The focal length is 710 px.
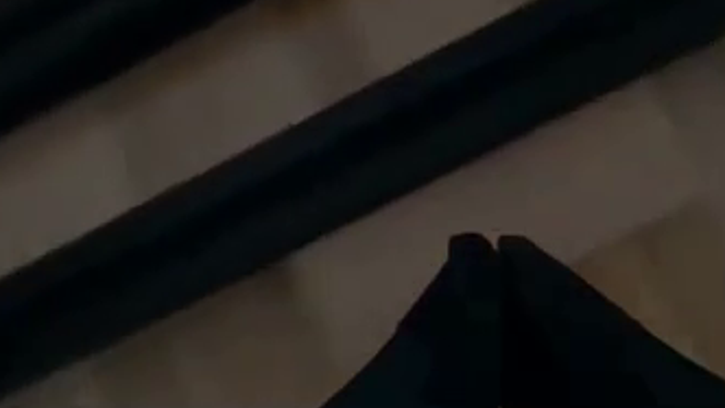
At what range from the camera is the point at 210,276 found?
0.138 metres

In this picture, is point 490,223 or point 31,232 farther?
point 31,232

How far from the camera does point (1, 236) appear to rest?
0.563 feet

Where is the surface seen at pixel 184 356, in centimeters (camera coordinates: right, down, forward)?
(-3.8, 3.3, 16.2)

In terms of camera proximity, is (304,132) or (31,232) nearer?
(304,132)

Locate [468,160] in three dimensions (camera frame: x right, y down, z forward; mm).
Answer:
(20, -8, 130)

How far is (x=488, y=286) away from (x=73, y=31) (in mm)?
107

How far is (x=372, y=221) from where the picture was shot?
14.9 cm

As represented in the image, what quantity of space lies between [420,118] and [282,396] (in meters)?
0.068

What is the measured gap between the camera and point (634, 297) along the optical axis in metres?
0.138

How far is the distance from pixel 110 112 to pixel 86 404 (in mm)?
65

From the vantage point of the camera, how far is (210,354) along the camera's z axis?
160 millimetres

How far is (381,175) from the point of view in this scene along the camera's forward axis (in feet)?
0.426

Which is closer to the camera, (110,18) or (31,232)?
(110,18)

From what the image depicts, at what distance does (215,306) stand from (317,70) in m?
0.056

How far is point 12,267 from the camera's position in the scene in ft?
0.560

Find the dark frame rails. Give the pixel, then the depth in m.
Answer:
[276,158], 0.134 m

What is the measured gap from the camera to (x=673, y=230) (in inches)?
5.37
